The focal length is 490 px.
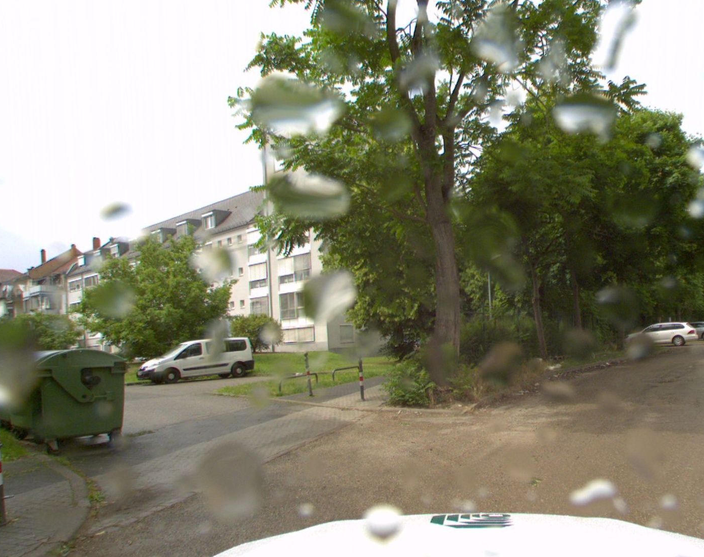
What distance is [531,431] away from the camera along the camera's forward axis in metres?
6.60

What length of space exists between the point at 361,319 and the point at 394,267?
14.8 m

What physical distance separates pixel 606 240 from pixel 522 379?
344 inches

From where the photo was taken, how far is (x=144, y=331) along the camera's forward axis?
33.5 m

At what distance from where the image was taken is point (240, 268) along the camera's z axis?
166ft

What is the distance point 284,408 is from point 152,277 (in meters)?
24.5

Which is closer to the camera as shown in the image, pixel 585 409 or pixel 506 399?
pixel 585 409

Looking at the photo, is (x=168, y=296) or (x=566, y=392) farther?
(x=168, y=296)

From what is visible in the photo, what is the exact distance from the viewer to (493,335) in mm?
12894

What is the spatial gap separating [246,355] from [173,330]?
846 cm

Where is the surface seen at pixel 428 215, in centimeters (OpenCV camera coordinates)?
(159, -126, 997)

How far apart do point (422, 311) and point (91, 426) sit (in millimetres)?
19055

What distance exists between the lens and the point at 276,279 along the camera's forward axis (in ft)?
152

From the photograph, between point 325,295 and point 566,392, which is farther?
point 325,295

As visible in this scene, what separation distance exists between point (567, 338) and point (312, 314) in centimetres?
2584

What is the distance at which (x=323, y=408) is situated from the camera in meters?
10.6

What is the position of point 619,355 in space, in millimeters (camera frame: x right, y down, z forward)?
(10542, 2937, 17458)

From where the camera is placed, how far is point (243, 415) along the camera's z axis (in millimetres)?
10246

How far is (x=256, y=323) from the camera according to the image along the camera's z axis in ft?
132

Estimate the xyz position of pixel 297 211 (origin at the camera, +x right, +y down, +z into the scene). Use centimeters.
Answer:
(-99, -131, 1064)

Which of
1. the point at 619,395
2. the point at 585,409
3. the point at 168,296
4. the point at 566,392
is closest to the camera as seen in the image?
the point at 585,409

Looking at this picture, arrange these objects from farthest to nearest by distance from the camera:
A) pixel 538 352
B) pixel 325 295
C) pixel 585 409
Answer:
pixel 325 295 > pixel 538 352 > pixel 585 409

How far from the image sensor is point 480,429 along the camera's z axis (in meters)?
7.03
